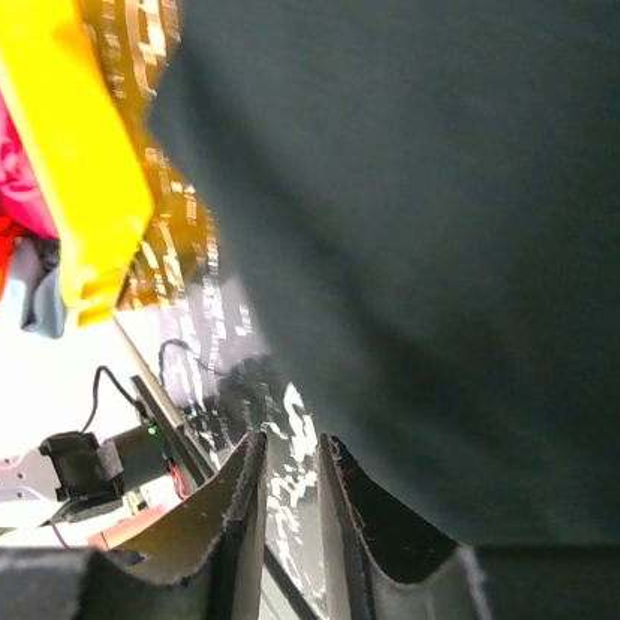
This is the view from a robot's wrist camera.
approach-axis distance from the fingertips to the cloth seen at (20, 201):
314 millimetres
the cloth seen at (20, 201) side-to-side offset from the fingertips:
216 millimetres to the left
